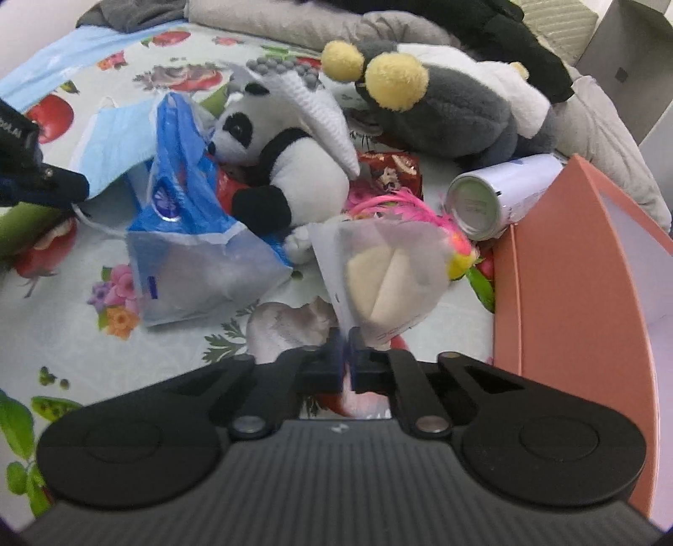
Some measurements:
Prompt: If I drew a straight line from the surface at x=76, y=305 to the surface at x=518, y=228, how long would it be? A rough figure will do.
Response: Around 34 centimeters.

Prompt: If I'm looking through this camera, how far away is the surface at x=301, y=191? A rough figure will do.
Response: Around 18 centimeters.

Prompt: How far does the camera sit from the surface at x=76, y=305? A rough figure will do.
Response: Around 15 centimeters.

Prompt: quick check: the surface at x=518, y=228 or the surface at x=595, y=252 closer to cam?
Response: The surface at x=595, y=252.

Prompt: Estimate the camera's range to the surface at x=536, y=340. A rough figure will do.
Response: Around 16 centimeters.

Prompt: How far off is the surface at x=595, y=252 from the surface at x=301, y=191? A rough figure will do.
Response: Around 18 centimeters.

